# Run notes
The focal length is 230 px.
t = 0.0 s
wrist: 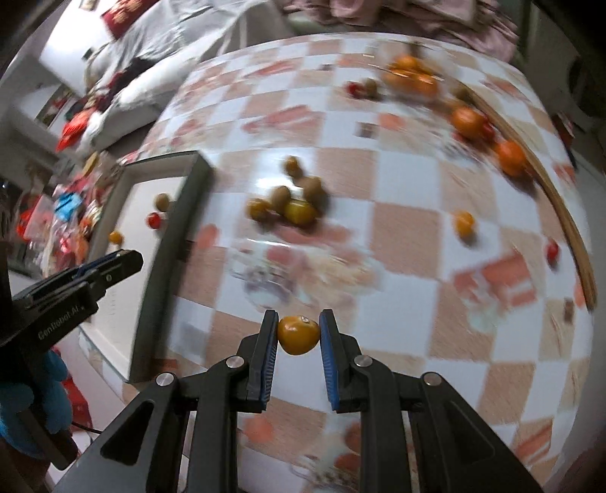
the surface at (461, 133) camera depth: 18 centimetres
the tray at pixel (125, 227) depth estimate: 30 centimetres
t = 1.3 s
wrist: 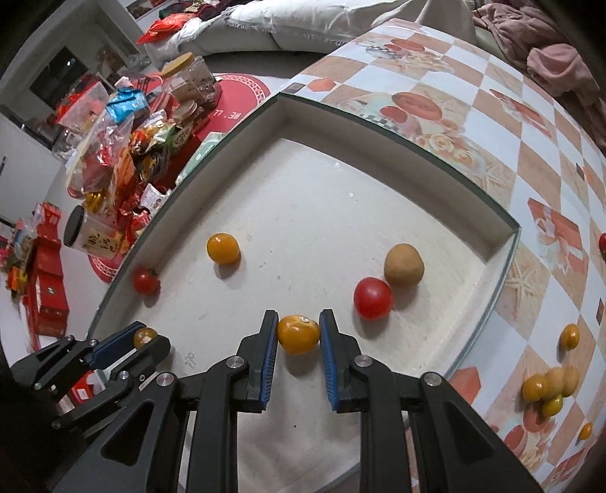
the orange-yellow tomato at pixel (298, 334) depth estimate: 11 centimetres
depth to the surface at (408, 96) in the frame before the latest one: 21 centimetres
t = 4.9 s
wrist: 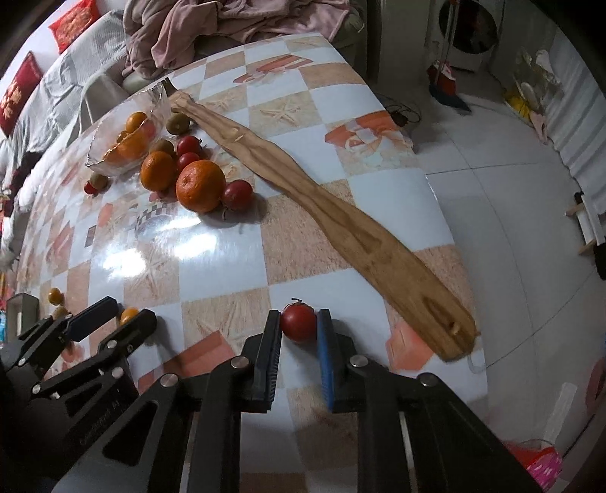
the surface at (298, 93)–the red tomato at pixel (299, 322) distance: 22 centimetres
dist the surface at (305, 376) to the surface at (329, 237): 8 centimetres
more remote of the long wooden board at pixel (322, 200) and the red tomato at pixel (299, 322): the long wooden board
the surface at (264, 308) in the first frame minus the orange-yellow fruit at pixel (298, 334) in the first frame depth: 10 centimetres
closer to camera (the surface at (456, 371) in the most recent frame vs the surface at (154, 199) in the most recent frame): the surface at (456, 371) in the most recent frame
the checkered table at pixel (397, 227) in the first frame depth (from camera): 19 centimetres
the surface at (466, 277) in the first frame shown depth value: 16 centimetres
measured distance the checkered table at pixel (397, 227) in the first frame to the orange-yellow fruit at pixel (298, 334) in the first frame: 14 centimetres
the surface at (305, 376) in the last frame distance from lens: 12 centimetres
